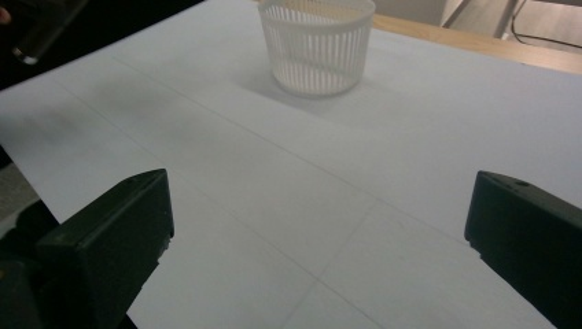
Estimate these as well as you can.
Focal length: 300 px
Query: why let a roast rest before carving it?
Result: Resting helps the meat hold on to its juices, so less runs out when you cut it.
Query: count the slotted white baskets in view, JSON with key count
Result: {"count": 1}
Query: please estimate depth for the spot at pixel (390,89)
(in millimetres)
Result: 378
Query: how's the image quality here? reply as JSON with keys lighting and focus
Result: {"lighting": "dim", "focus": "slightly soft"}
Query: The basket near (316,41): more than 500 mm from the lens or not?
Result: no
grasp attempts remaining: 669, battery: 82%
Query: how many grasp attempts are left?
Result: There are 669 grasp attempts remaining.
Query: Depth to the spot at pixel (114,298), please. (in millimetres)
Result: 63
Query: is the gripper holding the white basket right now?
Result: No, it isn't held.
